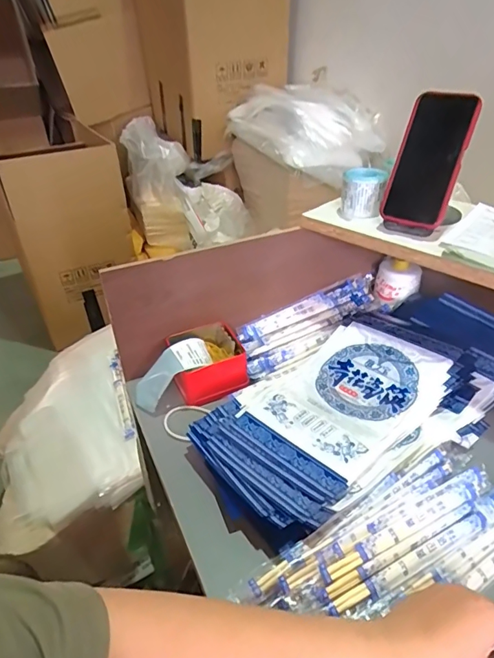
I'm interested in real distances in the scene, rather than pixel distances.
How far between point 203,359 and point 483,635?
0.419 m

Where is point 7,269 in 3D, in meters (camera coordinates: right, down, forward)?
(-1.208, -0.298, 2.301)

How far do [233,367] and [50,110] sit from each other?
1634 mm

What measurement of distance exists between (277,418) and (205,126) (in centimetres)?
130.1

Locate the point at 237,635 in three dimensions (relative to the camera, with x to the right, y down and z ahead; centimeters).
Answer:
(-0.6, 20.2, 30.1)

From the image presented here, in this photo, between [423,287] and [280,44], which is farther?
[280,44]

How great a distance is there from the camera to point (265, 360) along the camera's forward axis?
2.194 feet

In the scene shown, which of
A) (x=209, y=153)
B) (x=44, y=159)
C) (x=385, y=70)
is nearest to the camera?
(x=385, y=70)

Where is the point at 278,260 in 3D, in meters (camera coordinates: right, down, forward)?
(0.048, -0.105, 0.702)

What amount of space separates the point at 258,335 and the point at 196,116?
42.97 inches

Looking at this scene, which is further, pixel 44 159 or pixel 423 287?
pixel 44 159

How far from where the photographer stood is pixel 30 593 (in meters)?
0.274

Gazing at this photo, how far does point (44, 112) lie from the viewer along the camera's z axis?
5.996ft

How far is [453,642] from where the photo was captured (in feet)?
1.030

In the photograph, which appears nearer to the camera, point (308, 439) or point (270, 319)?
point (308, 439)

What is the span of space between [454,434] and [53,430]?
725mm

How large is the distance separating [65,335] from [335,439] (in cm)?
157.0

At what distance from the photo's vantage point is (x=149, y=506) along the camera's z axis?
837 mm

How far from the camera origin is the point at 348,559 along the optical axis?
1.335 feet

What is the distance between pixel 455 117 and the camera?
21.85 inches

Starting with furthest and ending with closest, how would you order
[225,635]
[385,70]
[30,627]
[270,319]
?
1. [385,70]
2. [270,319]
3. [225,635]
4. [30,627]

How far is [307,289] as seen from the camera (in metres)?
0.757

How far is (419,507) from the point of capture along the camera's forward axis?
44.7 cm
